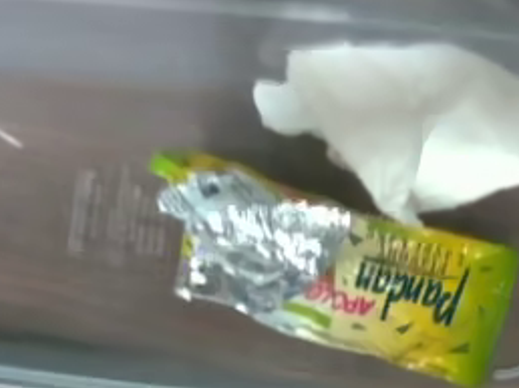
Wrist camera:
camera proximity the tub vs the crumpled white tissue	crumpled white tissue
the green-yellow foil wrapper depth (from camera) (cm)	24.6
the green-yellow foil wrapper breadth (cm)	5.3
